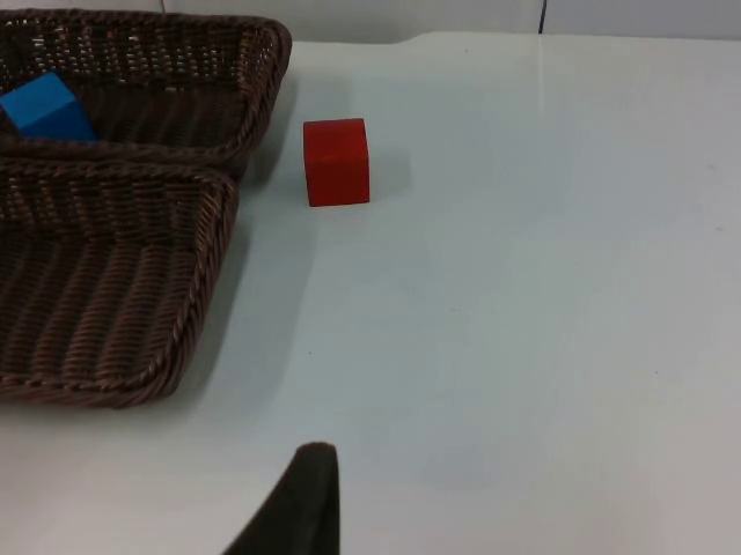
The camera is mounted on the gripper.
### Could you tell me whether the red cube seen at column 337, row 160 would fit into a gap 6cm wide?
Yes

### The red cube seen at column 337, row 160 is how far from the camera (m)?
0.540m

